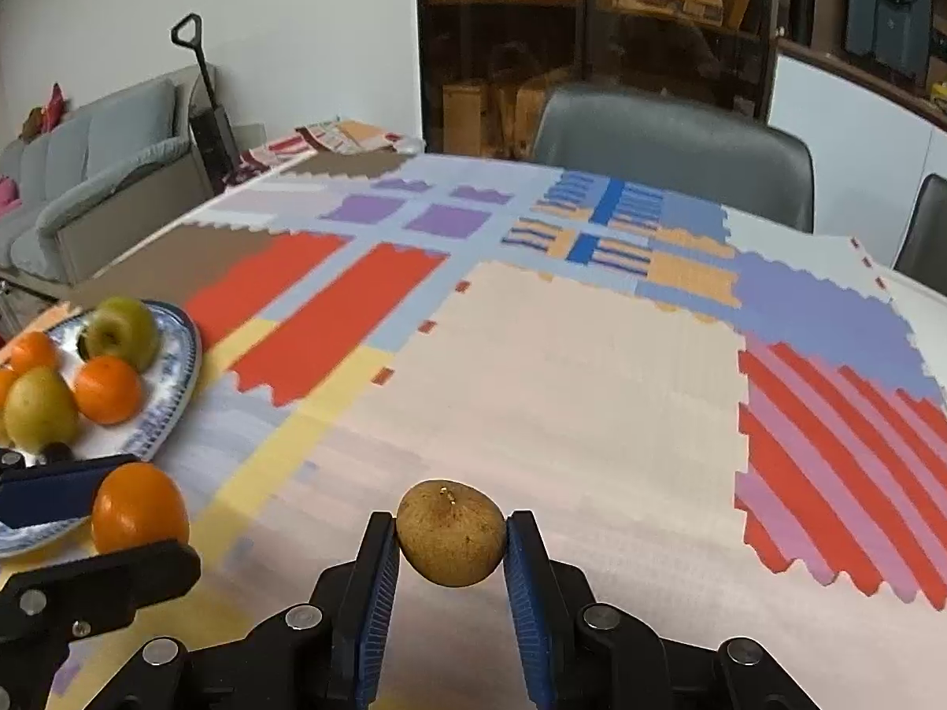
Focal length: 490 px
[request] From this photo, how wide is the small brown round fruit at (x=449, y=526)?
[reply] Roughly 25 millimeters
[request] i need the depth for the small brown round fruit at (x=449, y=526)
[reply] Roughly 105 millimeters
